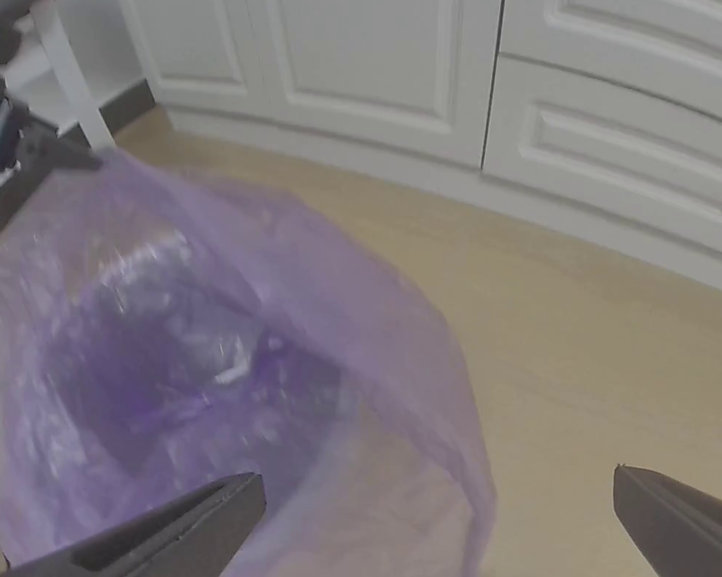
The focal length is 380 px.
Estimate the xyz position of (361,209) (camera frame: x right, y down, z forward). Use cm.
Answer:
(-0.1, -13.1, 63.2)

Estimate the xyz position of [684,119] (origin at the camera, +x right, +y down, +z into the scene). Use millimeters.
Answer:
(359, -197, 312)

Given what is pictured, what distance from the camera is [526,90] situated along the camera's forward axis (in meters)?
0.407

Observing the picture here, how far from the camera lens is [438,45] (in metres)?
0.426

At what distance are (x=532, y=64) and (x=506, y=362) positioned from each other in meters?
0.362

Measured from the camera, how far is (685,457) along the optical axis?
0.317m

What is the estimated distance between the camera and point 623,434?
13.89 inches

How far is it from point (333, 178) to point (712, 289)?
0.682 metres

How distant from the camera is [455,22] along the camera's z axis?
39.3 cm

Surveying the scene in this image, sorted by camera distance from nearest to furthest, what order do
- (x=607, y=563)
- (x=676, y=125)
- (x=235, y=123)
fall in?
(x=607, y=563)
(x=676, y=125)
(x=235, y=123)

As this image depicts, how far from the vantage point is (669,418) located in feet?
1.147

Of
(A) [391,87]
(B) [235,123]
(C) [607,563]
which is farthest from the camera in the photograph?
(B) [235,123]

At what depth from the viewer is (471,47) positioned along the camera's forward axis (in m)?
0.406

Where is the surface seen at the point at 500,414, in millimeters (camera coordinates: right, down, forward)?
(154, 143, 396)

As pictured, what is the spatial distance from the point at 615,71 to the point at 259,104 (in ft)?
1.955

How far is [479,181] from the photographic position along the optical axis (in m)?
0.563

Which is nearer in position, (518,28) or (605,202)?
(518,28)

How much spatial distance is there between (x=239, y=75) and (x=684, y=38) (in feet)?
2.251

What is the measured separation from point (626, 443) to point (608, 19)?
470mm

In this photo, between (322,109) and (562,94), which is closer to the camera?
(562,94)

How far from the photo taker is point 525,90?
1.335ft

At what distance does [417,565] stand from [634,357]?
0.363 m

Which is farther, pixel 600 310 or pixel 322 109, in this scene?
pixel 322 109
